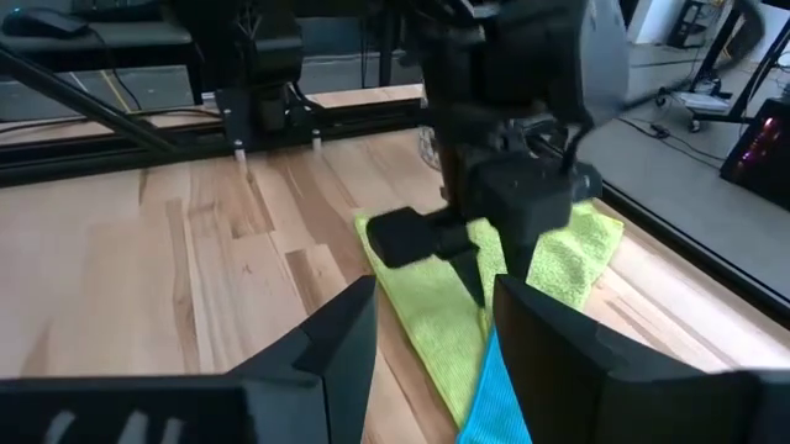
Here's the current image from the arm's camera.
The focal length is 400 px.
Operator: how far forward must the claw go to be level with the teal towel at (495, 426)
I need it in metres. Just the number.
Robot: 0.117
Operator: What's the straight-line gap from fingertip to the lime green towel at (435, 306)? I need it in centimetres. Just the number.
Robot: 26.8
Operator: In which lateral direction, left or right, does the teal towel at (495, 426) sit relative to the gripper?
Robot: right
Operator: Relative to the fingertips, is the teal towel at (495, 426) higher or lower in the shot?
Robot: lower
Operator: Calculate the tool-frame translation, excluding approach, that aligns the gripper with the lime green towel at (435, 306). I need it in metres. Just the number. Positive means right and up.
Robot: 0.021, -0.146
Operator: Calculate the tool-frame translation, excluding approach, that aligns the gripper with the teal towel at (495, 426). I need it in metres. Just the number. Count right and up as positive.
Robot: 0.056, -0.177
